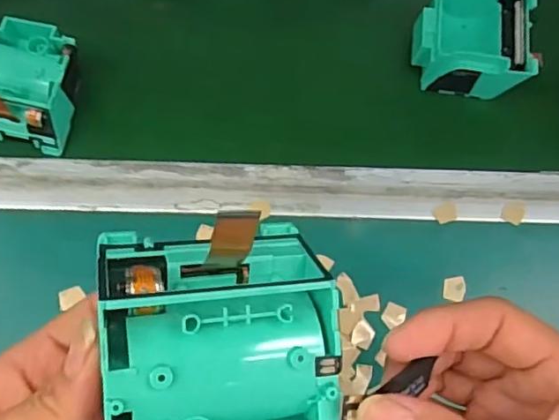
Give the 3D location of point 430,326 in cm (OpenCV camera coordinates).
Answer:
(5.0, 3.9, 18.6)

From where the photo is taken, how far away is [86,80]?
45.6 centimetres

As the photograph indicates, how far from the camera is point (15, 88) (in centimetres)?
38.9

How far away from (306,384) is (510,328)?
0.070 m

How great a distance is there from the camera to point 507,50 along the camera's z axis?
16.03 inches

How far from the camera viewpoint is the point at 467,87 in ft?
1.364

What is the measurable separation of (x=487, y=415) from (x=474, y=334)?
4.1 centimetres

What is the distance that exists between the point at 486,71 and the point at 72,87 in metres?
0.291

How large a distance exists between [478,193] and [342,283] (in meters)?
0.118

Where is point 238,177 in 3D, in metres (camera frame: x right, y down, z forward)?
(-0.028, -0.022, 0.398)

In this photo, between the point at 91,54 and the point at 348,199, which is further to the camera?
the point at 91,54

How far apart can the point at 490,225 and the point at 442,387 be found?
0.205 m

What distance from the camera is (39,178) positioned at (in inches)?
15.58

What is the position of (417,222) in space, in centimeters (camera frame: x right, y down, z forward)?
(9.5, 0.9, 38.7)

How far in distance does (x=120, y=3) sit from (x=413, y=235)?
0.289 metres

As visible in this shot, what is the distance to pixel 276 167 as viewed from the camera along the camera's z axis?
1.320 ft

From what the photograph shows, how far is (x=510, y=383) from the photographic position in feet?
0.630

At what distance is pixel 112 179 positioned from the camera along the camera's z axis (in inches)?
15.38

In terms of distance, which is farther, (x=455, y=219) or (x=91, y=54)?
(x=91, y=54)

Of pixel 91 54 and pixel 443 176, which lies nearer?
pixel 443 176

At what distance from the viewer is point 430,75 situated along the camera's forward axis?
41.3 centimetres
